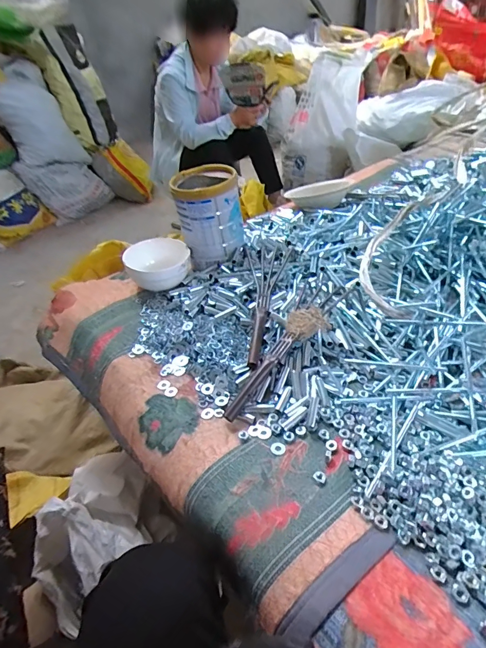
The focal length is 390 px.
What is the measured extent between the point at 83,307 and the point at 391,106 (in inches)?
69.85

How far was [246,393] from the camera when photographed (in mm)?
534

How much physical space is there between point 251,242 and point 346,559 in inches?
22.77

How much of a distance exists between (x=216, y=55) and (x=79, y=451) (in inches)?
64.58

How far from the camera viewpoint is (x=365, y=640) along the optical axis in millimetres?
342

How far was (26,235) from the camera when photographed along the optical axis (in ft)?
6.886

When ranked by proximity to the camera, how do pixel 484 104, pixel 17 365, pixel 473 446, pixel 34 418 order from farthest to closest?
pixel 484 104 → pixel 17 365 → pixel 34 418 → pixel 473 446

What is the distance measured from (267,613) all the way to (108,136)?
2.421 metres

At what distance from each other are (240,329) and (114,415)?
0.793ft

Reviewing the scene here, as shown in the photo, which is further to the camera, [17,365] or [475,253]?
[17,365]

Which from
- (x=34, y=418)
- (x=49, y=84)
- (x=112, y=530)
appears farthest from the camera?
(x=49, y=84)

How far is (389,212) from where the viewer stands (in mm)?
851

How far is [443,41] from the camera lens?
193.3 cm

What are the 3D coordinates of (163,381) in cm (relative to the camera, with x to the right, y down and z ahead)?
(-12.2, 8.8, 59.5)

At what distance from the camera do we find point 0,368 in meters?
1.228

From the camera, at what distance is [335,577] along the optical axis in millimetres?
377

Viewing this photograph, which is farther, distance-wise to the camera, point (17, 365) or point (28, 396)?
point (17, 365)

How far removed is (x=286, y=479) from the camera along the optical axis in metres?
0.458

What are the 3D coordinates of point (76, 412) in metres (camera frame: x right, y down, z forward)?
(-0.462, 0.245, 1.082)

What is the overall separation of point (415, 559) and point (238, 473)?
0.203m

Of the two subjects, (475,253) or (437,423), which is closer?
(437,423)

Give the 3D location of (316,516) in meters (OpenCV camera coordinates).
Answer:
(0.080, 0.210, 0.425)

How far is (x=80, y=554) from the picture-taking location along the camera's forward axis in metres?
0.684
